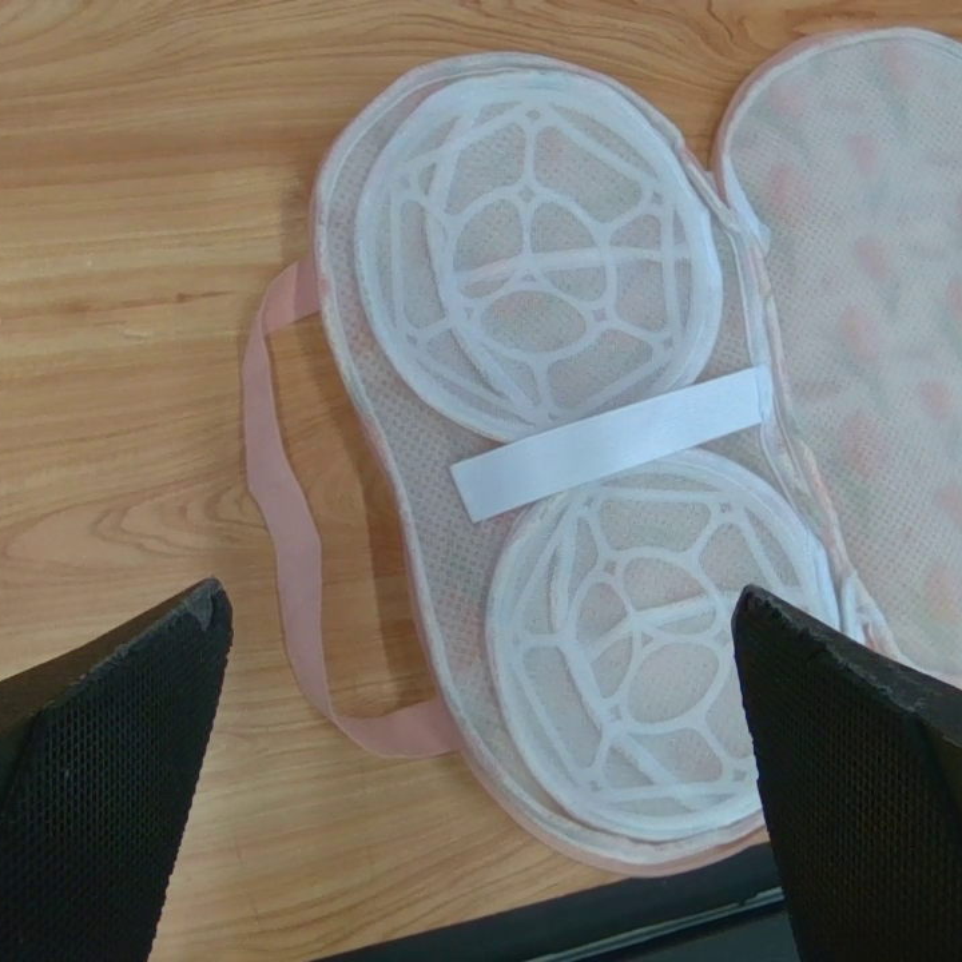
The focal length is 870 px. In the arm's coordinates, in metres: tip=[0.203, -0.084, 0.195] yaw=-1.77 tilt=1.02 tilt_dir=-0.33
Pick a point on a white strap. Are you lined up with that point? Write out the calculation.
White strap: at (640, 432)
Spot straight below the gripper: (376, 603)
Offset right in the image ≈ 0.099 m
Offset up in the image ≈ 0.068 m
Image right, in the arm's axes = (cos(yaw), sin(yaw)) = (cos(-1.77), sin(-1.77)) = (-0.198, -0.980)
Image up, in the arm's axes = (-sin(yaw), cos(yaw)) = (0.980, -0.198)
Move = offset right × image right + offset up × image up = 0.099 × (-0.198, -0.980) + 0.068 × (0.980, -0.198) = (0.047, -0.110) m
Goal = tip + move = (0.203, -0.084) + (0.047, -0.110) = (0.250, -0.194) m
Length of the move = √(0.047² + (-0.110)²) = 0.120 m
Lined up (within 0.02 m)? 0.120 ≥ 0.02, so no
